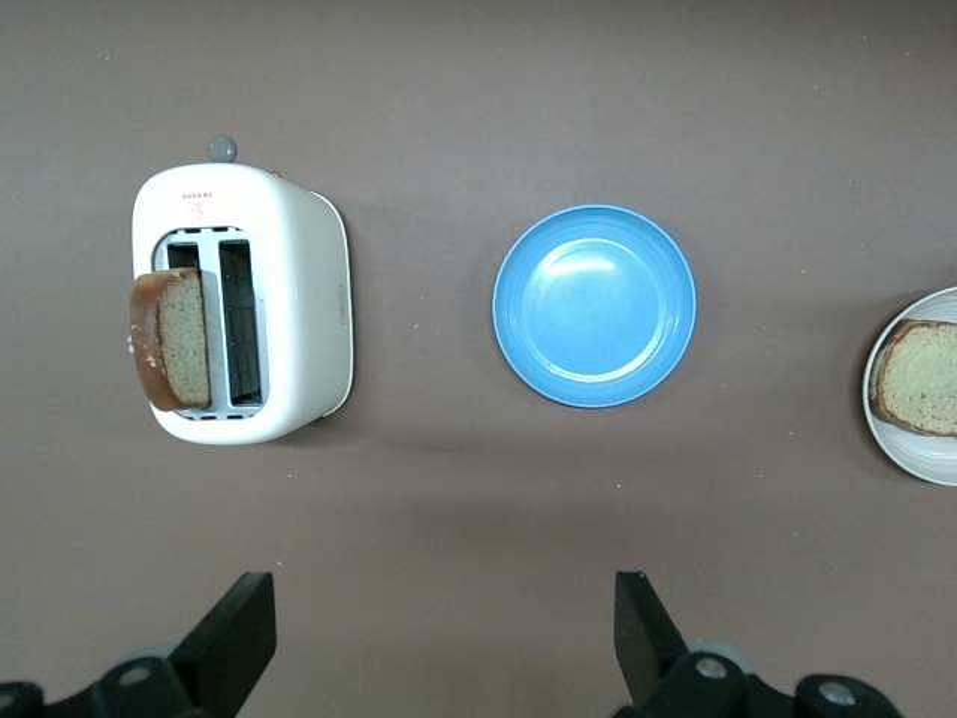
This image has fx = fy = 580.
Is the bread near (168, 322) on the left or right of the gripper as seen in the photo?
left
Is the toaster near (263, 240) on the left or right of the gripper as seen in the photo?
left
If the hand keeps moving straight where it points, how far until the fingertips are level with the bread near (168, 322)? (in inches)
about 9.7in
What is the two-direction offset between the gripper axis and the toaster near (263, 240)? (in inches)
6.2in to the left and 5.3in up
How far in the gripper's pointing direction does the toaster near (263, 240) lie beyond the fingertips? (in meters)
about 0.290m
